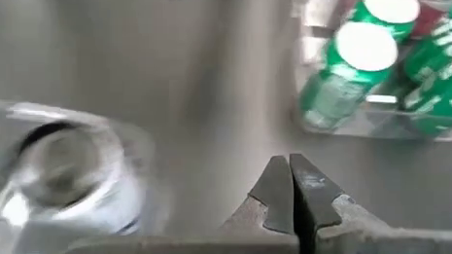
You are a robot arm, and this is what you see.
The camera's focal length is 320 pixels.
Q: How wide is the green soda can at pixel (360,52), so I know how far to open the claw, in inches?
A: I'd say 2.2 in.
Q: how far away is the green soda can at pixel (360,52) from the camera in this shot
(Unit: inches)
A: 11.5 in, roughly.
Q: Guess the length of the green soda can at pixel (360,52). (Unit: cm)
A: It's 13.5 cm long.
